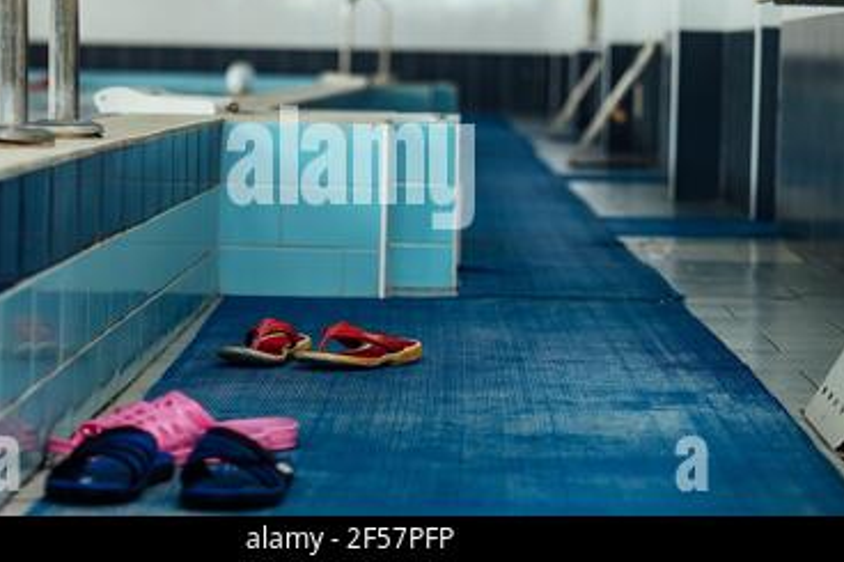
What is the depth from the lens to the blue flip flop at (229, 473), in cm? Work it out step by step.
Edges: (180, 472), (293, 471)
Actual size across the line of sight: about 21.3 cm
Apparent size = sqrt((293 - 180)^2 + (472 - 471)^2) = 113 px
Focal length: about 1970 px
Depth = focal length * actual size / apparent size = 1970 * 21.3 / 113 = 371.3 cm
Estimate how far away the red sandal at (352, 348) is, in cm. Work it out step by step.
Edges: (299, 351), (419, 359)
Actual size across the line of sight: about 33.5 cm
Apparent size = sqrt((419 - 299)^2 + (359 - 351)^2) = 120 px
Depth = focal length * actual size / apparent size = 1970 * 33.5 / 120 = 550.0 cm
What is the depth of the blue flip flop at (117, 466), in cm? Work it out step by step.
Edges: (46, 479), (174, 462)
Actual size across the line of sight: about 24.4 cm
Apparent size = sqrt((174 - 46)^2 + (479 - 462)^2) = 129 px
Depth = focal length * actual size / apparent size = 1970 * 24.4 / 129 = 372.6 cm
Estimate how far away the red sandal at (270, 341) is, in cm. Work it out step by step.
Edges: (222, 347), (310, 347)
Actual size across the line of sight: about 24.4 cm
Apparent size = 310 - 222 = 88 px
Depth = focal length * actual size / apparent size = 1970 * 24.4 / 88 = 546.2 cm
